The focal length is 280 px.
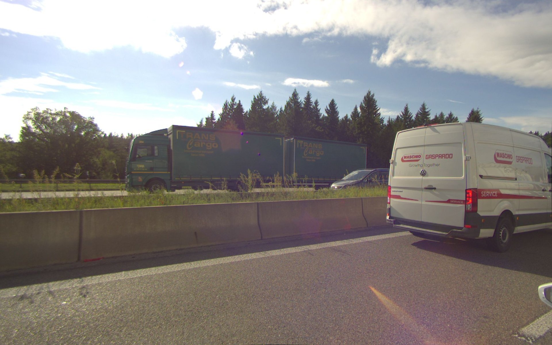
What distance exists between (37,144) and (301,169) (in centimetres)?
5649

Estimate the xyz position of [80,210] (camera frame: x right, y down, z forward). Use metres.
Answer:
(-3.54, 0.62, 5.07)

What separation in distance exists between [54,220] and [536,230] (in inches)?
454

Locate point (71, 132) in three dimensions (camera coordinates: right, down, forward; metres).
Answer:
(-38.50, -7.62, 52.82)

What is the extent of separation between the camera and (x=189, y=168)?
17302 mm

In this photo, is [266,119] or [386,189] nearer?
[386,189]

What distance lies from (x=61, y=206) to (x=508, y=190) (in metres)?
9.06

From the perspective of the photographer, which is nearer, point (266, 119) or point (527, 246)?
point (527, 246)

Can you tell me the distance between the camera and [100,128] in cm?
5695

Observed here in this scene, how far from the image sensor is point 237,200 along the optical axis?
24.6 feet

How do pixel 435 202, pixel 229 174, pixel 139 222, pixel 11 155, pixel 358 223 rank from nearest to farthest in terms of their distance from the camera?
pixel 435 202
pixel 139 222
pixel 358 223
pixel 229 174
pixel 11 155

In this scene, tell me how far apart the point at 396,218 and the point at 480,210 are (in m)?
1.47

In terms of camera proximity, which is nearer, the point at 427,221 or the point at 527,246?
the point at 427,221

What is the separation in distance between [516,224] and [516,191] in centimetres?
67

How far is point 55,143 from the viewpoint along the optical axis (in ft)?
173

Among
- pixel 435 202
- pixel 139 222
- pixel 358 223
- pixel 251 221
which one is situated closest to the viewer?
pixel 435 202

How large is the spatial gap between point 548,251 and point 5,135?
216ft

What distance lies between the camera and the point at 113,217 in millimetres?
5230

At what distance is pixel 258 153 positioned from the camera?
1960 cm

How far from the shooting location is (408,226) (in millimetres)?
5569

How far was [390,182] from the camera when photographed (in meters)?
5.88

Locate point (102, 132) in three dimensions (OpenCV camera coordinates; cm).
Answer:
(-3533, -812, 5703)

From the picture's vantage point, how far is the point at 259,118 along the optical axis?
2717 inches
